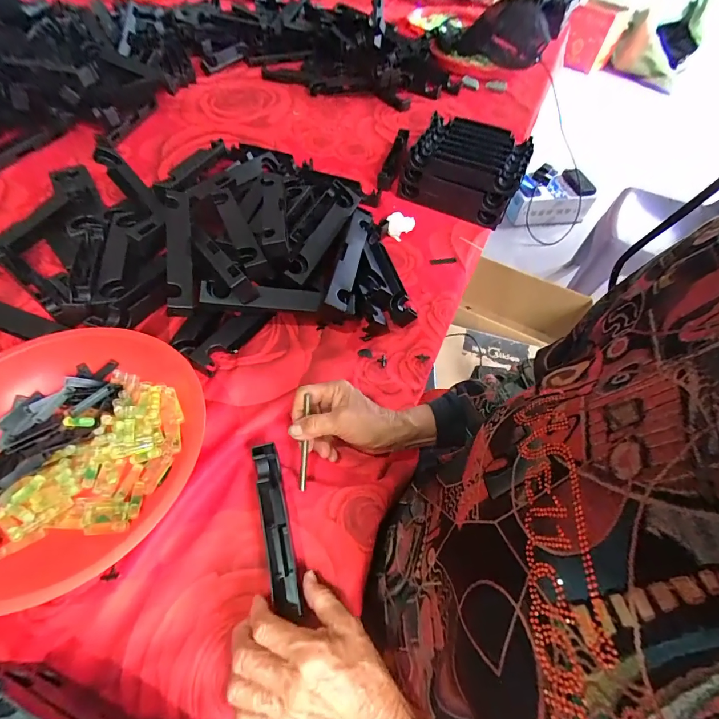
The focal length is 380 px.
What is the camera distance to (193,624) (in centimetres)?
31.9

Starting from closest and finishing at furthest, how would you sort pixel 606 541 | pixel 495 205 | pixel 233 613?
pixel 606 541, pixel 233 613, pixel 495 205

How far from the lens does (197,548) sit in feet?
1.157

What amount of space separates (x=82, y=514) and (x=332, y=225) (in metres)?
0.465

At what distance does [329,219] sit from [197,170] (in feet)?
0.950

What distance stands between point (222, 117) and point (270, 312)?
2.094 ft

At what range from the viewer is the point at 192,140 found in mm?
798

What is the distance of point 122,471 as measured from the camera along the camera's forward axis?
386 mm

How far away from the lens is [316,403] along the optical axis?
40.1 cm

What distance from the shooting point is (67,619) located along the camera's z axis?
31.5 cm

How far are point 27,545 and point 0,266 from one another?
0.398 m

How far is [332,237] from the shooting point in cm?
54.9

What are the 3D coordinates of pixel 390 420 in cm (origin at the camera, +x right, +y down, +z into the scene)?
(3.2, 6.2, 38.4)

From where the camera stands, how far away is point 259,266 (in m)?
0.482

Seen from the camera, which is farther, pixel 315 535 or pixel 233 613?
pixel 315 535

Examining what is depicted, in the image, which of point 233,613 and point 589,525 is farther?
point 233,613

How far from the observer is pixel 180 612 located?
1.062 feet

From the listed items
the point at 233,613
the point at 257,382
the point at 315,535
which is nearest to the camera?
the point at 233,613

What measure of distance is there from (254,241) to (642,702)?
1.795 ft

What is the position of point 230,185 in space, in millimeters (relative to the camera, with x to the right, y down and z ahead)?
(-207, -280, 604)

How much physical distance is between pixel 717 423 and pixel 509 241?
1513 mm

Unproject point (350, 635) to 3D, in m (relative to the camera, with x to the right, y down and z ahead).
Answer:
(-0.007, 0.206, 0.281)
